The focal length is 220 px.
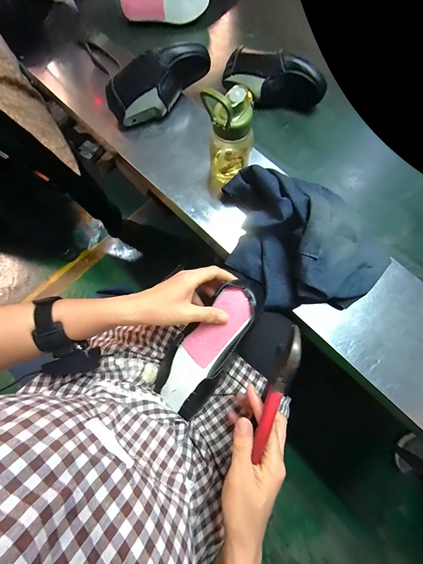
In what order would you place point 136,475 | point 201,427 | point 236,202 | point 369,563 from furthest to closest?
1. point 369,563
2. point 236,202
3. point 201,427
4. point 136,475

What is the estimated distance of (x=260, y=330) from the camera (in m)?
0.41

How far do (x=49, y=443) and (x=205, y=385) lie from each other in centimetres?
19.2

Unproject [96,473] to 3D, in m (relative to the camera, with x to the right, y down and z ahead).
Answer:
(-0.096, 0.160, 0.184)

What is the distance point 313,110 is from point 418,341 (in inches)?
24.92

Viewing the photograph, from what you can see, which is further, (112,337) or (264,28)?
(264,28)

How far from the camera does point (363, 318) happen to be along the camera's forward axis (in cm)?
46.4

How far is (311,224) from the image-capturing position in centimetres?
37.5

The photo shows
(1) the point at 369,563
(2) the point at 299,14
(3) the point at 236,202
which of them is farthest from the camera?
(1) the point at 369,563

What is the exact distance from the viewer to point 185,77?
55.0 cm

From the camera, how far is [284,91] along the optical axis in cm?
58.3

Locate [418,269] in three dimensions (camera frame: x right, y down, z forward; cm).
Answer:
(47.9, -2.9, 51.2)

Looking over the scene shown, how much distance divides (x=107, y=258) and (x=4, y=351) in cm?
109.6

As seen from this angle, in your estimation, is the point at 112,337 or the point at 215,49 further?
the point at 215,49

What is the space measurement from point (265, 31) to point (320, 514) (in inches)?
82.99

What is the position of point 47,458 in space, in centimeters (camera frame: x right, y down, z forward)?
(-12.4, 13.3, 16.8)

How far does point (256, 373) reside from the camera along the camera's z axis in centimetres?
34.8

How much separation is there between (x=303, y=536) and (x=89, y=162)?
2310 millimetres

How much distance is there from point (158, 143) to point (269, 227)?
38.0 cm

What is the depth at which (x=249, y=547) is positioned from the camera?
0.710 ft

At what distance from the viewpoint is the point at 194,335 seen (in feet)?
1.07

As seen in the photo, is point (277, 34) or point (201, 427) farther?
point (277, 34)

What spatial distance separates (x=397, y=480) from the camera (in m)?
0.97
